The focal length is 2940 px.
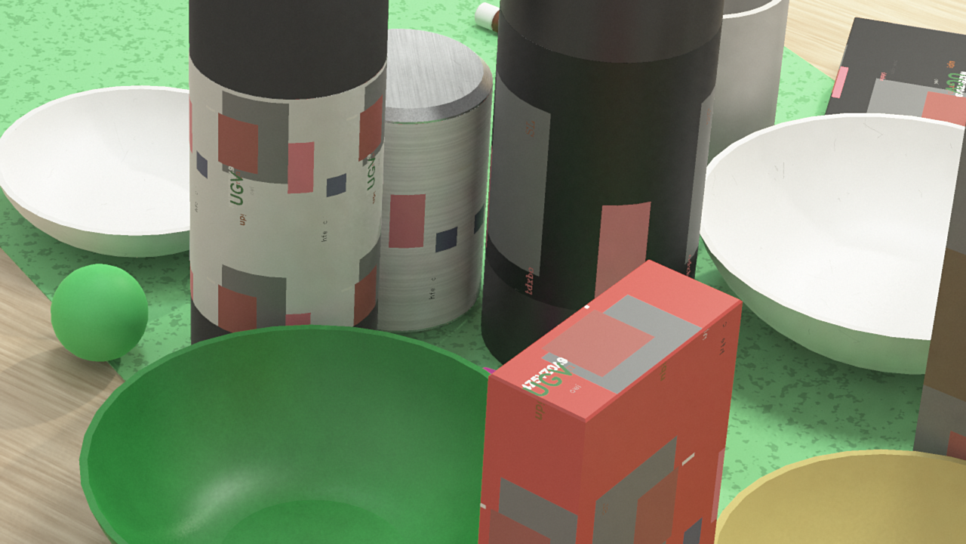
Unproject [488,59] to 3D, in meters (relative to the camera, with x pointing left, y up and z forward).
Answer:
(-0.003, 0.104, 1.438)

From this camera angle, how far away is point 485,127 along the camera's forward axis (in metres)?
1.204

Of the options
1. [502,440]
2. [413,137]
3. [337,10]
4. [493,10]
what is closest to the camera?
[502,440]

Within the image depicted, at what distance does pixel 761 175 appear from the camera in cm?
129.6

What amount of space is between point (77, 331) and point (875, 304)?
13.46 inches

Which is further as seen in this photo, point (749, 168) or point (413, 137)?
point (749, 168)

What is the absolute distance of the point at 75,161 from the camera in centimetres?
132.2

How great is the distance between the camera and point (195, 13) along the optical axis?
1.103 metres

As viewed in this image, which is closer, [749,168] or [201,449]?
[201,449]

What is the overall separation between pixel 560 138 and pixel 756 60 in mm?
178

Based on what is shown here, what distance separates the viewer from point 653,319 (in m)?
0.959

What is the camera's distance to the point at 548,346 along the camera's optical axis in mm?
944

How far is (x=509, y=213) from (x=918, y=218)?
0.222 meters

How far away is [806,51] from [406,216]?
0.337m

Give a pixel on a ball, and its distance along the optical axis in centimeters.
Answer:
(99, 313), 118.4 centimeters

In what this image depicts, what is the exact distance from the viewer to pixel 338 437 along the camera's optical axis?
1148 millimetres

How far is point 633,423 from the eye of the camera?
3.082 ft

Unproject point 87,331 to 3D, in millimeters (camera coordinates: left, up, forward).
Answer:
(159, -24, 1186)
